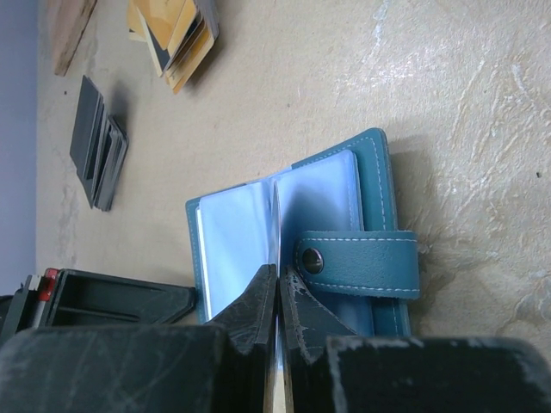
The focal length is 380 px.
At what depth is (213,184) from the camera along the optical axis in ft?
0.819

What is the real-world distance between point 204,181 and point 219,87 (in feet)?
0.206

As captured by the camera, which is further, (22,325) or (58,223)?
(58,223)

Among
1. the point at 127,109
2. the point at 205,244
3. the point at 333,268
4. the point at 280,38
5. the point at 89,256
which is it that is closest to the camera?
the point at 333,268

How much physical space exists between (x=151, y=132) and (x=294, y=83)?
0.546ft

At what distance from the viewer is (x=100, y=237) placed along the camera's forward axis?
0.410 meters

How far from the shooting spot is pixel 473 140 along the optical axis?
13.0cm

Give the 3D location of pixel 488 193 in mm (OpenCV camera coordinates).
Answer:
(73, -5, 126)

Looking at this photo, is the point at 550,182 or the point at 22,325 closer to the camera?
the point at 550,182

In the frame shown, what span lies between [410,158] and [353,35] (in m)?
0.064

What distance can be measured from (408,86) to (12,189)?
0.731 m

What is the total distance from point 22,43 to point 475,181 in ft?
2.620

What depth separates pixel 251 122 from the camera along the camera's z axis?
22.1 centimetres

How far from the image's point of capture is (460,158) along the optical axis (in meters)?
0.134

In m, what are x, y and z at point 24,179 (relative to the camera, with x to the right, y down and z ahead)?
(-0.450, -0.049, 0.675)

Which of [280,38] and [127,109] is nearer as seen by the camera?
[280,38]

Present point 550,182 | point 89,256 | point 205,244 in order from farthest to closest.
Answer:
point 89,256 → point 205,244 → point 550,182

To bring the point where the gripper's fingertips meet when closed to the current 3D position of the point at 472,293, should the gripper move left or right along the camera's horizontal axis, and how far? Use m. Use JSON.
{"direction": "right", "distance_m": 0.068}

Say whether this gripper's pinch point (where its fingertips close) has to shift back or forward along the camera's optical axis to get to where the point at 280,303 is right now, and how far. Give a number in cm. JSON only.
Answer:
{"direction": "back", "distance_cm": 4.1}

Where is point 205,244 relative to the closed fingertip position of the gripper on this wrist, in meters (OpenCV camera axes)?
(-0.044, -0.005, 0.082)

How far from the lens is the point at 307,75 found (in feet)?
0.619

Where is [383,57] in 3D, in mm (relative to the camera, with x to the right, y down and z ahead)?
(46, -63, 157)

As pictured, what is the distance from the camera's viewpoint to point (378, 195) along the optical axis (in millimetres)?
138

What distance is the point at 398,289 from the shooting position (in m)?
0.123

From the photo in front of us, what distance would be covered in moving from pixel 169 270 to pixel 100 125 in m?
0.152

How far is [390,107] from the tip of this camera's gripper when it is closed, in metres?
0.084

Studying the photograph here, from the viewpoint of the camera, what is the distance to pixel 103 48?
15.94 inches
